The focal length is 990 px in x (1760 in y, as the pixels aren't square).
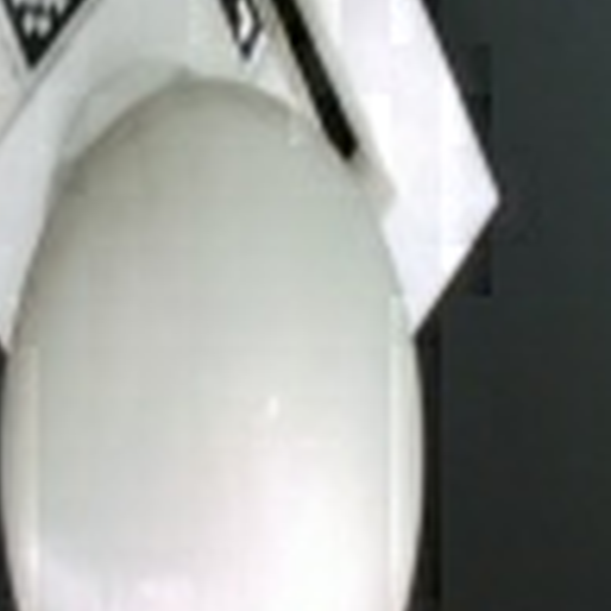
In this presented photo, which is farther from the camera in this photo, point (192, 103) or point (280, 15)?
point (280, 15)

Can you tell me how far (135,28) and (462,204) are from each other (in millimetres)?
100

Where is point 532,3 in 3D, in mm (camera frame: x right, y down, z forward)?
(63, -47, 285)

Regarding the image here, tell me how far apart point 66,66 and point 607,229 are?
0.178 metres

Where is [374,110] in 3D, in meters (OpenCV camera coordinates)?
(0.017, -0.027, 0.246)

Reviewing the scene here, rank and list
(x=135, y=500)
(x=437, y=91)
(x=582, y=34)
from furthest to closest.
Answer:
(x=582, y=34) > (x=437, y=91) > (x=135, y=500)

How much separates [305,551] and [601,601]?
22.4cm

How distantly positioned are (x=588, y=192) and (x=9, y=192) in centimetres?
17.9

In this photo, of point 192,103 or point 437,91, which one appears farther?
point 437,91

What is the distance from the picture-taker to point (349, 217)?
13.9 centimetres

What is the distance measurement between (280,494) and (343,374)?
13 millimetres

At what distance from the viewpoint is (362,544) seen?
0.439 ft

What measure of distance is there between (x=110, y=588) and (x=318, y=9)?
0.430 ft

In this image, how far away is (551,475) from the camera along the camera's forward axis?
315mm

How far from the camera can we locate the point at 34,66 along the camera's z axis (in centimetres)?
22.5

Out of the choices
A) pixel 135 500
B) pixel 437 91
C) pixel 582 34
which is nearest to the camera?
pixel 135 500

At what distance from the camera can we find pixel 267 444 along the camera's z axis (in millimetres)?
126

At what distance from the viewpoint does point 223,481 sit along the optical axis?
0.124 meters

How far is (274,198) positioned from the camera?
13.0 cm

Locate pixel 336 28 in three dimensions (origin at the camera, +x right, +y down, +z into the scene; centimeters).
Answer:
(0.7, -3.7, 23.9)

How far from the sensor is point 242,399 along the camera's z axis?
12.5 centimetres

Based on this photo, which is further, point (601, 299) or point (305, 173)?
point (601, 299)

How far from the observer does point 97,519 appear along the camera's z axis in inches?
4.85
